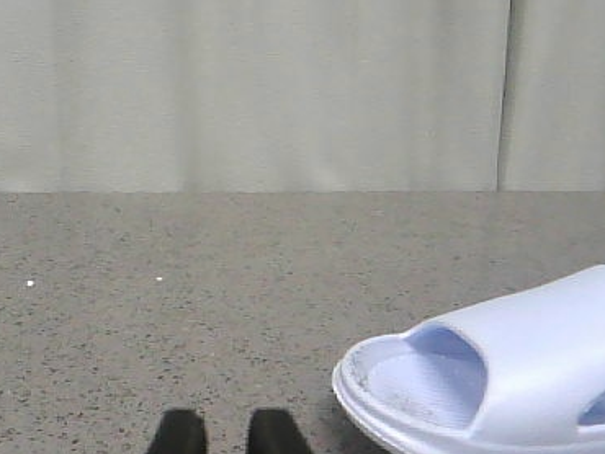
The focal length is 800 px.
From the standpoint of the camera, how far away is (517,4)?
0.642 meters

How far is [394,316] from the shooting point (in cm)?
42.8

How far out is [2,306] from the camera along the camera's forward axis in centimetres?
41.2

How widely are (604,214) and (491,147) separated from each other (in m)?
0.102

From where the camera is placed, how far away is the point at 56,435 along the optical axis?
302mm

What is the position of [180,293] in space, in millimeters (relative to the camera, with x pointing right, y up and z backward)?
(-67, -37, -440)

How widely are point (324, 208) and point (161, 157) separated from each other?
13.5 centimetres

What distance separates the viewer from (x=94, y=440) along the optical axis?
0.301 metres

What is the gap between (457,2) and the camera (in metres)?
0.634

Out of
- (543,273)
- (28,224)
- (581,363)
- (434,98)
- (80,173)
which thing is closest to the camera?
(581,363)

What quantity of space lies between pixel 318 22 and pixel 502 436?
42.1 cm

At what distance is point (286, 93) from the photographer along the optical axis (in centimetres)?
63.9

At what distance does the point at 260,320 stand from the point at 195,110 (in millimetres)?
269

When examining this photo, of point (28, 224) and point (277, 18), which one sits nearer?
point (28, 224)

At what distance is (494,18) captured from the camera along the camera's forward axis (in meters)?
0.636

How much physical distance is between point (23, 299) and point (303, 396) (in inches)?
6.76

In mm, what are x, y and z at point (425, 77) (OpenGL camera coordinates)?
(97, 118, -653)

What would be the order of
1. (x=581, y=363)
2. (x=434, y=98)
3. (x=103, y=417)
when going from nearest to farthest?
1. (x=581, y=363)
2. (x=103, y=417)
3. (x=434, y=98)

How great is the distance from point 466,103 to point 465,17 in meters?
0.067

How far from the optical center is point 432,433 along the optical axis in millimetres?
270

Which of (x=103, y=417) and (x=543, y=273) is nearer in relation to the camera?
(x=103, y=417)

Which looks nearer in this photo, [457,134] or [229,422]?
[229,422]

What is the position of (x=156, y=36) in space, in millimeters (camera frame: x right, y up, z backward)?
(-109, 142, -598)
